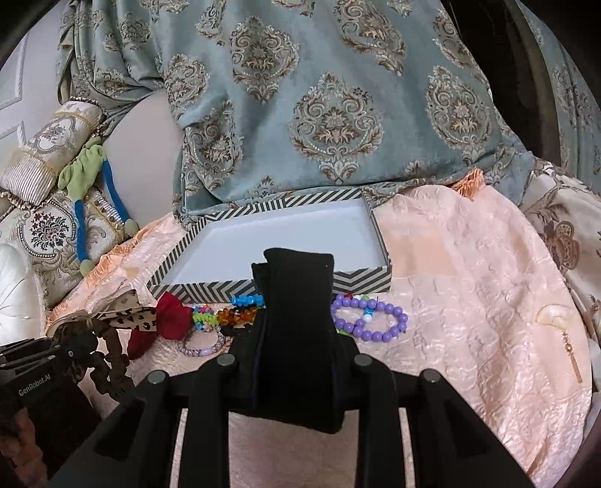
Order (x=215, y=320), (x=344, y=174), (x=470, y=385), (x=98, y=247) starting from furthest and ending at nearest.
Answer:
(x=98, y=247)
(x=344, y=174)
(x=215, y=320)
(x=470, y=385)

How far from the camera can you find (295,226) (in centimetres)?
41.3

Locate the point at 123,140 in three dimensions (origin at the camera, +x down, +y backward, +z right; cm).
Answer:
(-45.9, -64.4, -66.2)

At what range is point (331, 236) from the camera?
356mm

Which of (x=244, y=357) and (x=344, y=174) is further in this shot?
(x=344, y=174)

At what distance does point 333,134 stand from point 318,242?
0.881ft

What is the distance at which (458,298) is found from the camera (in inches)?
7.73

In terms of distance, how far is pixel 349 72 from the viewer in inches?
14.89

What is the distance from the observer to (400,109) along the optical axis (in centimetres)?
37.4

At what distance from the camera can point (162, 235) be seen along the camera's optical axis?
1.859ft

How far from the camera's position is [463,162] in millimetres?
385

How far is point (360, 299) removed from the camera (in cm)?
22.9

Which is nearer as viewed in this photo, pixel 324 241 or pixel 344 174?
pixel 324 241

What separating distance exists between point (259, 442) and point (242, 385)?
111mm

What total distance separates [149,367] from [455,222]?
1.561ft

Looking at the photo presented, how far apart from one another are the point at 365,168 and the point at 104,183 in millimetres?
1013

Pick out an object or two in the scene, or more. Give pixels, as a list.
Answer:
- black cushion (296, 338)

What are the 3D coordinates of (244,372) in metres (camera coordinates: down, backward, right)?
(0.041, -0.073, -0.017)
